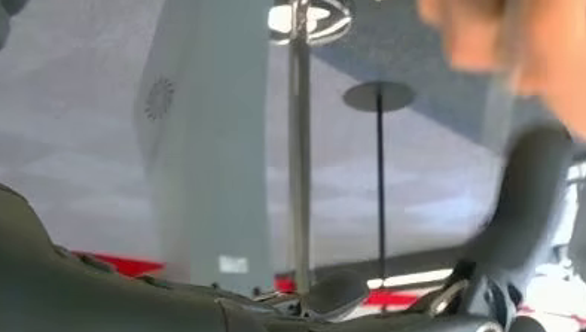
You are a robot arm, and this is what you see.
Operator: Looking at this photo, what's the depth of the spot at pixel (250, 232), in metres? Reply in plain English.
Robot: The spot at pixel (250, 232) is at a depth of 1.338 metres.
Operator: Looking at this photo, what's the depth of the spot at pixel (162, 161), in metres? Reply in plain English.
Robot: The spot at pixel (162, 161) is at a depth of 1.340 metres.
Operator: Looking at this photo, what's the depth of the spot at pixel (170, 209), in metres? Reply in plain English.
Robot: The spot at pixel (170, 209) is at a depth of 1.296 metres.
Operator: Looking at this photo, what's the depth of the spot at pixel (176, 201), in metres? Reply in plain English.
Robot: The spot at pixel (176, 201) is at a depth of 1.276 metres.
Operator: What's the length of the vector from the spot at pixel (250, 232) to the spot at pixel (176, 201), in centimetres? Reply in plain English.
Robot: The segment joining the spot at pixel (250, 232) and the spot at pixel (176, 201) has a length of 16.2 centimetres.
